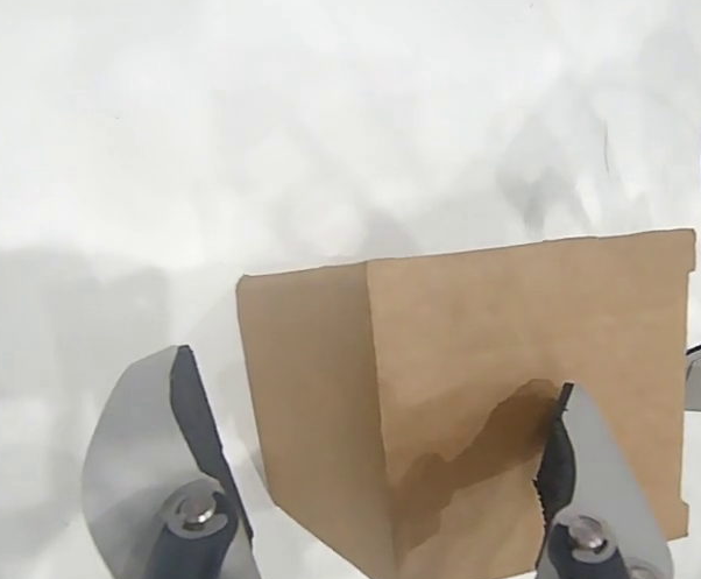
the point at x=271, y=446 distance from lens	0.174 m.
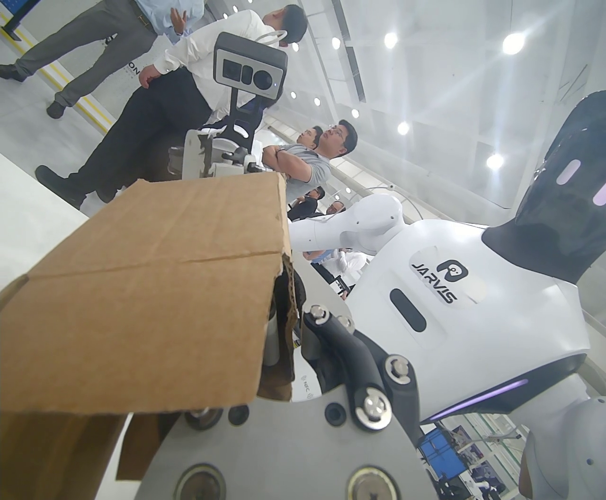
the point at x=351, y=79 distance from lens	4.701 m.
